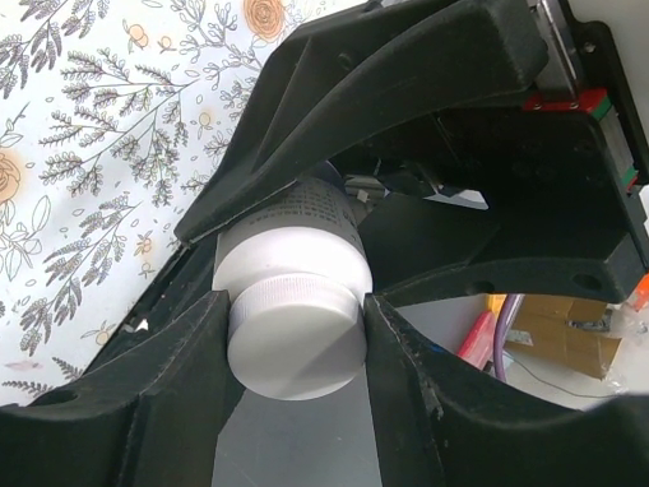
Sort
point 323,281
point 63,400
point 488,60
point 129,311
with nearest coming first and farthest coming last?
point 63,400, point 488,60, point 323,281, point 129,311

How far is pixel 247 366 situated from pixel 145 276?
0.698 ft

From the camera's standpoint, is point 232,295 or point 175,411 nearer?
point 175,411

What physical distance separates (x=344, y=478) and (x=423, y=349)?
1.632 feet

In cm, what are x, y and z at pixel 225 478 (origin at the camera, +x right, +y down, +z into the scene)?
(-8.2, 19.3, 40.5)

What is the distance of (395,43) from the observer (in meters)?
0.12

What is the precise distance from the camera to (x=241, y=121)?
17.7cm

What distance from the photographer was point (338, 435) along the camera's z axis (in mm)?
516

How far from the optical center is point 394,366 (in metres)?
0.10

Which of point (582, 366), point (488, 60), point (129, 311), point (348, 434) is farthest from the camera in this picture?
point (582, 366)

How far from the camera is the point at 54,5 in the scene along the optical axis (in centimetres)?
26.0

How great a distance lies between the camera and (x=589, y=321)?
1.92m

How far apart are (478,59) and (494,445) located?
83mm

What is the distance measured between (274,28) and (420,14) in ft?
0.93

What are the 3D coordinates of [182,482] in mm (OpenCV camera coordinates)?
(-27, 45, 92)

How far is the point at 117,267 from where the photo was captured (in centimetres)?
30.9

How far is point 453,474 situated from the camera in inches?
2.49

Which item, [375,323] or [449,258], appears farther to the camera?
[449,258]

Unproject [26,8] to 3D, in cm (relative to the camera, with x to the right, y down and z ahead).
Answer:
(-15.5, -12.2, 25.0)

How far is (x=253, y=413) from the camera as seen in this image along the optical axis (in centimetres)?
41.9

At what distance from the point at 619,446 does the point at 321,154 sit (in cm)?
11.4

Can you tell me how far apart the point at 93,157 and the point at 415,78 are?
231 mm
